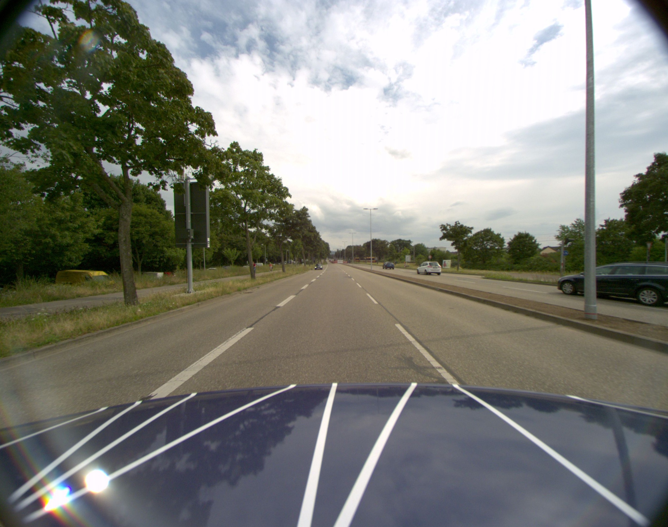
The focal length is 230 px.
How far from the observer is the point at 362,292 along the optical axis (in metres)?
11.5

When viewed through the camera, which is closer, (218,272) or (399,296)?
(399,296)

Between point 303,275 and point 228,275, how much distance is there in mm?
9639

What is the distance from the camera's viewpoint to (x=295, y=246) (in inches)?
1654

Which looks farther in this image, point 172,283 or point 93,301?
point 172,283

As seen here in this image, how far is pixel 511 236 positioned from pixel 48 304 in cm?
7795

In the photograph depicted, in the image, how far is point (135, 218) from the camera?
29.9 metres

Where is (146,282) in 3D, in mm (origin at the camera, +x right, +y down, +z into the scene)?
(-12408, 1112, 15427)

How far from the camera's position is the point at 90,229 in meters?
22.8

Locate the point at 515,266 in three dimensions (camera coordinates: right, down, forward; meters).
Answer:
(43.33, 0.19, 56.40)

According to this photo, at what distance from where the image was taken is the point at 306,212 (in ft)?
99.0

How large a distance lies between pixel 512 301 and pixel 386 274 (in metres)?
16.2

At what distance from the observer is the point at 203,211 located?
11123 mm

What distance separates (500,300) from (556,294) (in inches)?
211

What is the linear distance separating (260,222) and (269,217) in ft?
5.58

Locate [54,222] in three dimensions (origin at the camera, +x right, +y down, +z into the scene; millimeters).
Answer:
(-24455, -3823, 20408)

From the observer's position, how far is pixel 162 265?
1709 inches

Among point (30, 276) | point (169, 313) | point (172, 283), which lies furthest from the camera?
point (30, 276)

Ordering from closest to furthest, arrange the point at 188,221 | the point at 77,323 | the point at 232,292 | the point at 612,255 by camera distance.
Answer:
the point at 77,323, the point at 188,221, the point at 232,292, the point at 612,255

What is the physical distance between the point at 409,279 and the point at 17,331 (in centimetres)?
1656

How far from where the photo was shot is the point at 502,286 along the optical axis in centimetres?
1389

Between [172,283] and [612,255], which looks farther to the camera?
[612,255]

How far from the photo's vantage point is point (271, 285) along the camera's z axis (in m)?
18.8
